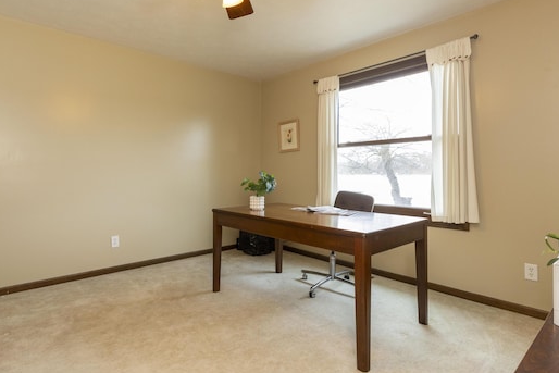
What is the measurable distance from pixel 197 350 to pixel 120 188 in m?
2.11

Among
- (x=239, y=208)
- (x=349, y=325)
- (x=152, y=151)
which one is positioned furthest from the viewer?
(x=152, y=151)

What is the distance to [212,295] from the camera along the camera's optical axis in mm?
2741

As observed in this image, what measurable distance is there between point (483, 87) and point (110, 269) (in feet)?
12.7

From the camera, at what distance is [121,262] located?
3.34 m

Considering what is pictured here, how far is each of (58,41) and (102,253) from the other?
7.03 ft

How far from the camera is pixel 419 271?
7.51 ft

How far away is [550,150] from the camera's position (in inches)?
94.2

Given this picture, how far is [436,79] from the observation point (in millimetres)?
2862

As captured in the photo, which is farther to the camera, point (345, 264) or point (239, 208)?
point (345, 264)

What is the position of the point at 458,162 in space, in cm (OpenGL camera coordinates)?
(148, 21, -274)

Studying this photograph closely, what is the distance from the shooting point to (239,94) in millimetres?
4409

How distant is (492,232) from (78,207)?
3734mm

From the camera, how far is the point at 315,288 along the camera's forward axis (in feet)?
9.47

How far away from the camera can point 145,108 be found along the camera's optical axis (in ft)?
11.3

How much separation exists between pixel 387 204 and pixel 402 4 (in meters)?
1.82

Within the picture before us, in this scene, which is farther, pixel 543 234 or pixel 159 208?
pixel 159 208

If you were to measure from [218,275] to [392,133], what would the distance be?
7.26 feet

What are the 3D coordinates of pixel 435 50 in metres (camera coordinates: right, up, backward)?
(1.36, 1.20, -2.84)

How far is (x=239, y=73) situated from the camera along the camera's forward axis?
4255 millimetres

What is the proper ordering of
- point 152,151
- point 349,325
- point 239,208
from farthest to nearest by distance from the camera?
point 152,151 > point 239,208 > point 349,325

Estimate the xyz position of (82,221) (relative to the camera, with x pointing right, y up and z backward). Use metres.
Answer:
(-2.00, -0.35, -3.06)
